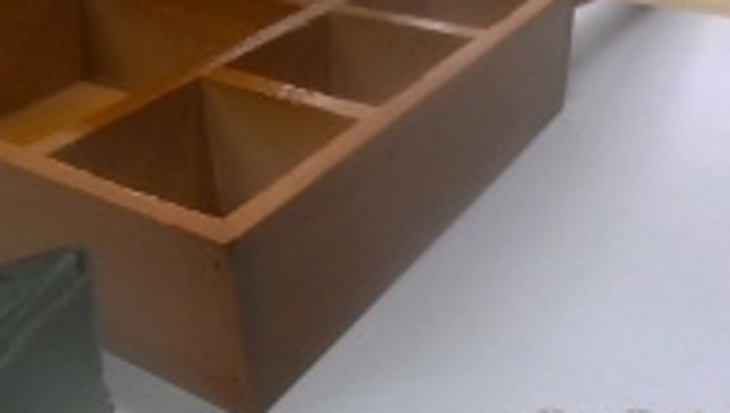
point (584, 293)/point (532, 396) closer to camera ... Point (532, 396).
point (149, 363) z distance from camera ... 19.6 cm.
camera depth of point (193, 75) ... 22.7 cm.
front-most of point (529, 86), point (215, 123) ... Point (215, 123).
